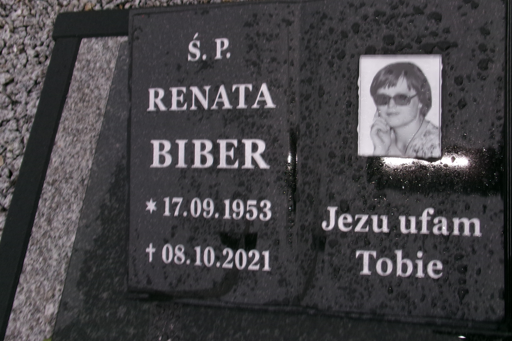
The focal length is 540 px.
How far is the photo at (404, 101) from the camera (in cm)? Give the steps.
Edge pixels: (400, 55), (400, 157)
Real span ≈ 10.5 cm
Apparent span = 157 - 55 = 102 px
Depth = focal length × real span / apparent span = 540 × 10.5 / 102 = 55.6 cm
